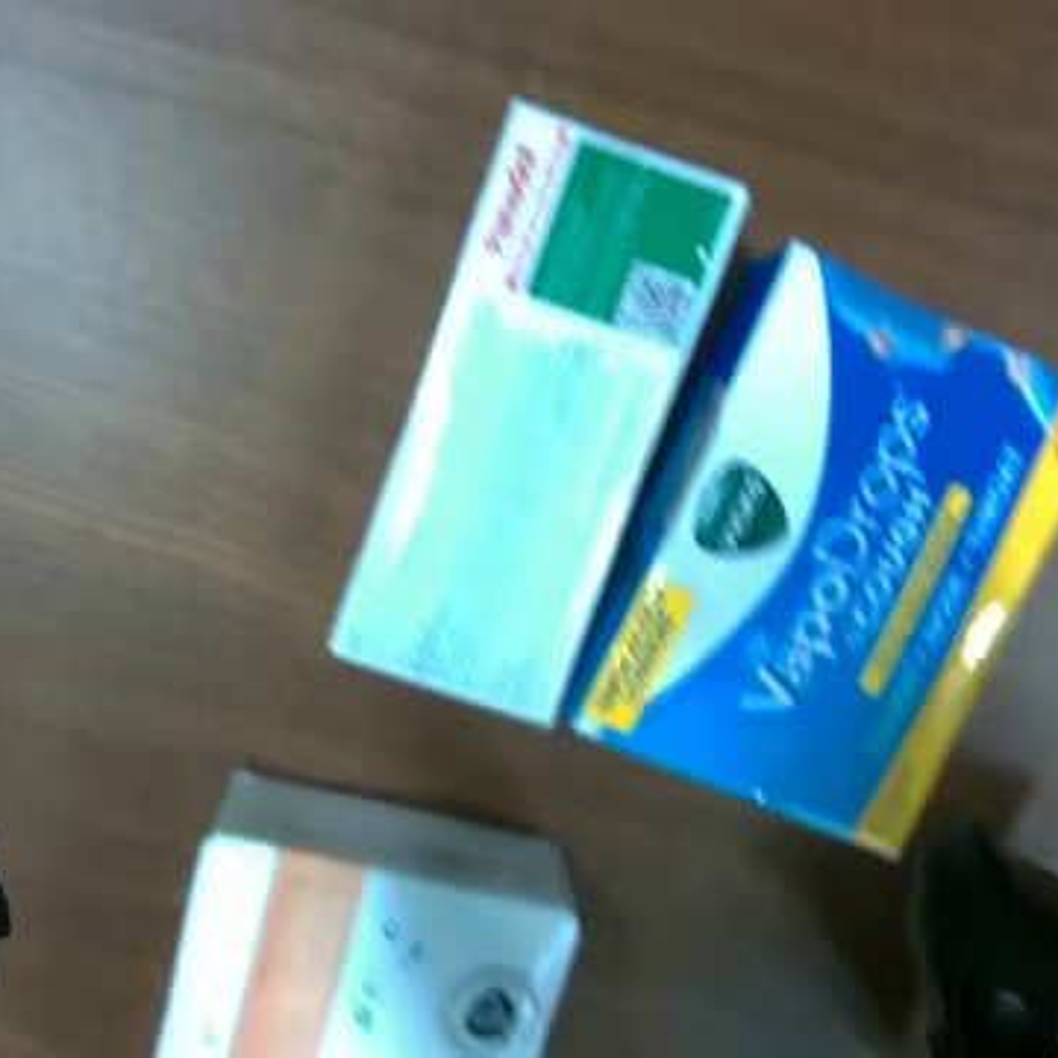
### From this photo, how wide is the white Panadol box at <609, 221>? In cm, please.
5 cm

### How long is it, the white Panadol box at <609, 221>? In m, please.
0.12 m

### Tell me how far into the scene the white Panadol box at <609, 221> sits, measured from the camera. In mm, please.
194 mm

